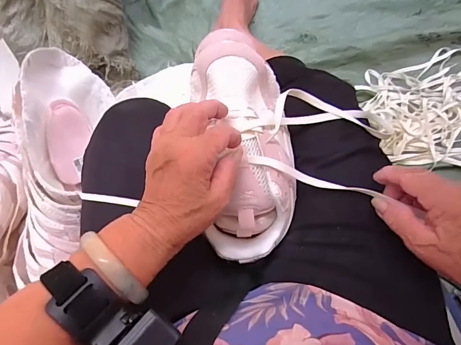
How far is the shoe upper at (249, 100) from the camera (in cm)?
36.4
